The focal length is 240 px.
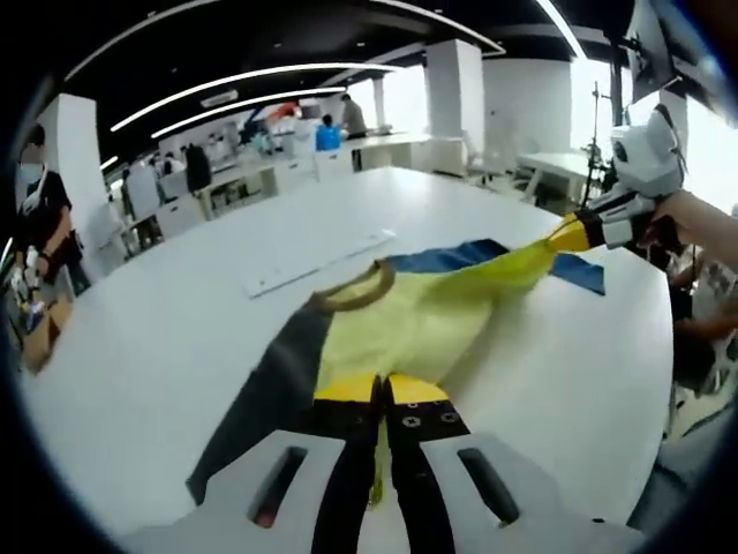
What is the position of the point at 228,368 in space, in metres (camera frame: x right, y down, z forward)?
(-0.183, 0.118, 0.241)

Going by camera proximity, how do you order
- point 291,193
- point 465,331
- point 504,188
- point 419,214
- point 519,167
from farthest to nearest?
point 504,188 > point 519,167 > point 291,193 > point 419,214 > point 465,331

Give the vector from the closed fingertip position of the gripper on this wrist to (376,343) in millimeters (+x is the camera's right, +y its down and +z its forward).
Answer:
(-1, 29, 142)

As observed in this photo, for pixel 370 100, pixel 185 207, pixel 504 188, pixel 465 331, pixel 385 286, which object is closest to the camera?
pixel 465 331

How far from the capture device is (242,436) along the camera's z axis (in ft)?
0.56

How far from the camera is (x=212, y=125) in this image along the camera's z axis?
13.178 ft

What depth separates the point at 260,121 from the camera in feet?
14.05

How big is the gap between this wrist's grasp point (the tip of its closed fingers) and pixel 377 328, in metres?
0.16

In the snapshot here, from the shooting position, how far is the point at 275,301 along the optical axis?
13.52 inches

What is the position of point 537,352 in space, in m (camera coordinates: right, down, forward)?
(0.181, 0.092, 0.227)

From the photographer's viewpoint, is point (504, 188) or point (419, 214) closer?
point (419, 214)

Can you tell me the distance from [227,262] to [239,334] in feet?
0.79

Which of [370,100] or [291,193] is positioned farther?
[370,100]

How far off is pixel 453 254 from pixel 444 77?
4436 mm

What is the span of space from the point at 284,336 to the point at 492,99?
5.41 metres

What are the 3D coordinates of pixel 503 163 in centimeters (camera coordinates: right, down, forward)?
(185.6, -162.1, 307.4)

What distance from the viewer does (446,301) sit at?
30.4 cm

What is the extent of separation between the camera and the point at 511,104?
3384 millimetres

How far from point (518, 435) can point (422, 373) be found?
11.8cm

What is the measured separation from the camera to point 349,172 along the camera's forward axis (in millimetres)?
2287

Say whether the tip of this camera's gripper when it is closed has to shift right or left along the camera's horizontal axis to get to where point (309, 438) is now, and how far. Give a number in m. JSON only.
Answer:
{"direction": "left", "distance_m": 0.018}

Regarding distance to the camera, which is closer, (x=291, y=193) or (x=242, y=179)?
(x=291, y=193)

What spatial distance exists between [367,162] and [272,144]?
8.016 feet

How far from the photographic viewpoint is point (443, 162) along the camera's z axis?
121.29 inches

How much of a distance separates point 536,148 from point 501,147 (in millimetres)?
2383

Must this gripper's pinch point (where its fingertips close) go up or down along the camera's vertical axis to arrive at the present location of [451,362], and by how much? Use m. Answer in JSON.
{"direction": "down", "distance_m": 0.045}

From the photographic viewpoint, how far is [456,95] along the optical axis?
3.18 m
